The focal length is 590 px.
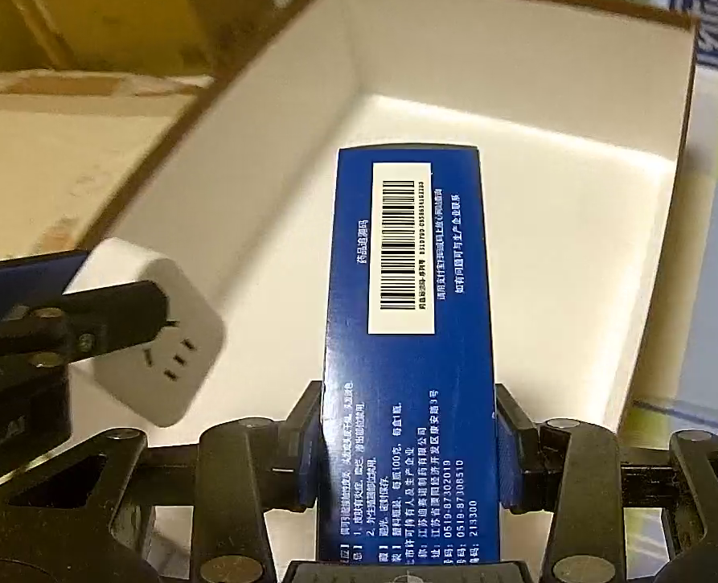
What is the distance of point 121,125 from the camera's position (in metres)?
0.906

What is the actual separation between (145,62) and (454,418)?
3.469 feet

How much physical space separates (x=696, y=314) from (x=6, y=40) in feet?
4.605

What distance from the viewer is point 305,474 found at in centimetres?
9.9

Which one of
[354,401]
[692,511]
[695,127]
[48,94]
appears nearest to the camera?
[692,511]

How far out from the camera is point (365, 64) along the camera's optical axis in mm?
407

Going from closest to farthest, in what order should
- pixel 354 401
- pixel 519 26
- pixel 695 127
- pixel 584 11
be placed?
pixel 354 401 < pixel 584 11 < pixel 519 26 < pixel 695 127

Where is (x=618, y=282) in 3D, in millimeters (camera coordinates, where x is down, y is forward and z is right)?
(-3, 310, 143)

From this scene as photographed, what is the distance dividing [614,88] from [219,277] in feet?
0.873

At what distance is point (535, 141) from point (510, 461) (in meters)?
0.319

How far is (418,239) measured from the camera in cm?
12.7

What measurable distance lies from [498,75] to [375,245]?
28.2 cm

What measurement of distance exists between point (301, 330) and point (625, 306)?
0.591ft

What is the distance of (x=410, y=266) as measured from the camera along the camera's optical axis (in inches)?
4.89

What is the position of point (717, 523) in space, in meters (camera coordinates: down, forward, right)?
(0.029, 0.059, 0.042)

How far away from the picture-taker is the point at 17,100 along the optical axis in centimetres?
106.7

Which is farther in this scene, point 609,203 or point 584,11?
point 609,203

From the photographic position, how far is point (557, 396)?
285 millimetres

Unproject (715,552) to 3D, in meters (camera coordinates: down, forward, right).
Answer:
(0.031, 0.054, 0.039)

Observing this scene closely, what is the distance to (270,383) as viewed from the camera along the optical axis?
0.324 metres

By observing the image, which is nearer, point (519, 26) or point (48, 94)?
point (519, 26)

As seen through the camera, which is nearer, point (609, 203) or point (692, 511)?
point (692, 511)

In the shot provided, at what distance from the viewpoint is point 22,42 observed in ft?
3.548
